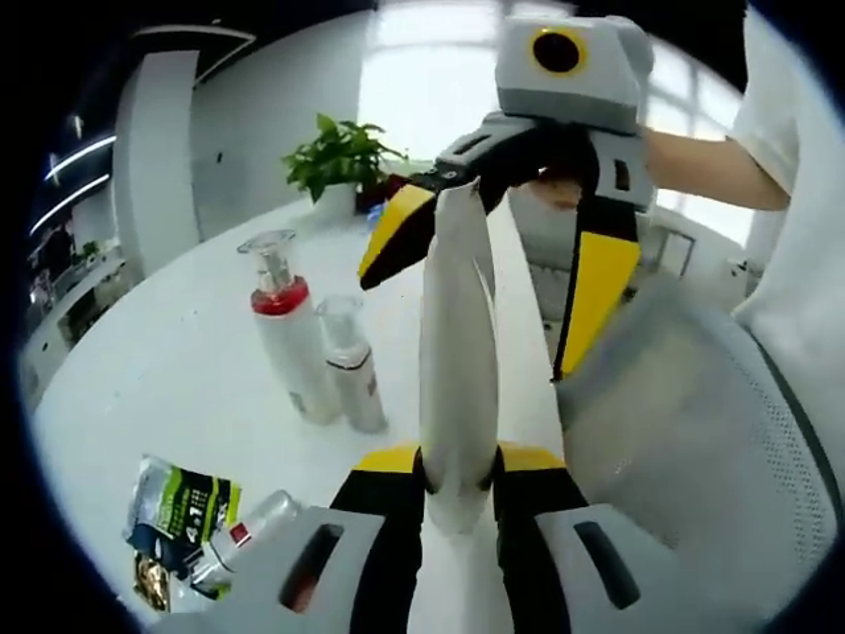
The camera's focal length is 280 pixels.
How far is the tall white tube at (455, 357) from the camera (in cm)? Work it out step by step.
Actual size ~ 2.1 cm
Endpoints: (420, 357), (495, 357)
Apparent size = 495 - 420 = 75 px
Depth = focal length * actual size / apparent size = 280 * 2.1 / 75 = 7.8 cm
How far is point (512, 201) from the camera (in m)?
1.281
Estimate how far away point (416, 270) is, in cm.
51.3
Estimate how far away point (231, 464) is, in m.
0.170
